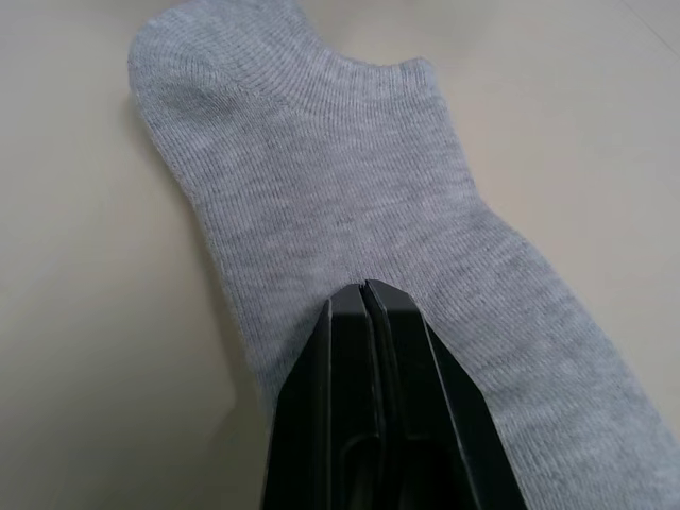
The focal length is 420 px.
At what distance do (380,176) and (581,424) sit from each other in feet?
0.237

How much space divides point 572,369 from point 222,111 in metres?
0.102

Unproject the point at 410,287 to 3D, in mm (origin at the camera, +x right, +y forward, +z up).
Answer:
(17, 99, -9)

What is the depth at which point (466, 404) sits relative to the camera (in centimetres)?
6.2

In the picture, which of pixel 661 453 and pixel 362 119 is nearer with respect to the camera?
pixel 661 453

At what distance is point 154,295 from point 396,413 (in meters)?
0.068

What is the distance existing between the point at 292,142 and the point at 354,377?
6.5cm

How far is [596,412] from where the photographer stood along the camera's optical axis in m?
0.085

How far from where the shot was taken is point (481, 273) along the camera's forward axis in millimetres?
102

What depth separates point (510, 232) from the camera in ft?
0.358

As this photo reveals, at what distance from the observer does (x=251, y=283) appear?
0.093m

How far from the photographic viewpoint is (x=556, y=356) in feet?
0.301

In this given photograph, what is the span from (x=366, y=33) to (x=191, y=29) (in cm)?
8.1

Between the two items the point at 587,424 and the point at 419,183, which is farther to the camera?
the point at 419,183

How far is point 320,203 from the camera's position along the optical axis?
102 mm

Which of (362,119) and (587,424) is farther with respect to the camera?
(362,119)

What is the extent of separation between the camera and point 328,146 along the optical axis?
0.109 meters

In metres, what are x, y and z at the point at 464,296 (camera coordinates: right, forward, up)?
(0.030, 0.099, -0.011)

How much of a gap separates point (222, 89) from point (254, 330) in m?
0.060

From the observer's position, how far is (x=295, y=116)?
0.356 ft

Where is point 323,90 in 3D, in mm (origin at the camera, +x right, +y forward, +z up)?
(-5, 115, 44)
